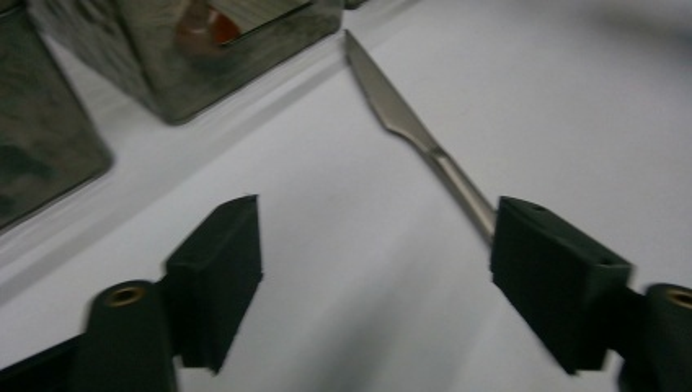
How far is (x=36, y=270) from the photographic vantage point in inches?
5.60

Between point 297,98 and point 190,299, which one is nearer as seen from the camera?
point 190,299

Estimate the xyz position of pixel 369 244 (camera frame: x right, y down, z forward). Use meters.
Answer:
(0.011, 0.022, 0.163)

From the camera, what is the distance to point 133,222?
0.519 ft

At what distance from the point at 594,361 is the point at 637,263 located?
0.138m

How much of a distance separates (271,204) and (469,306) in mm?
100

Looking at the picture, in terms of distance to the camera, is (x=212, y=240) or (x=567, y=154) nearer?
(x=212, y=240)

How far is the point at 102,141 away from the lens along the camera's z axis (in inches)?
6.43

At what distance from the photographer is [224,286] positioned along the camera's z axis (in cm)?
7.3

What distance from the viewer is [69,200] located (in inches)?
6.36

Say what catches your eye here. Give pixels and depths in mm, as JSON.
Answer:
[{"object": "silver knife", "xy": [408, 123], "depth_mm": 206}]

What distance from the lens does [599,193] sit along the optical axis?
195mm

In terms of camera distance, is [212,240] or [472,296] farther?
[472,296]

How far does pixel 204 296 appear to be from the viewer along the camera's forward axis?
6.5cm

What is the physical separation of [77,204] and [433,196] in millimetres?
169

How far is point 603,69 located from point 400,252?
0.232 metres

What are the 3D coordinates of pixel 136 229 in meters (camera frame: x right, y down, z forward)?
(-0.093, 0.015, 0.157)

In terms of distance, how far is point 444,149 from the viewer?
0.663ft
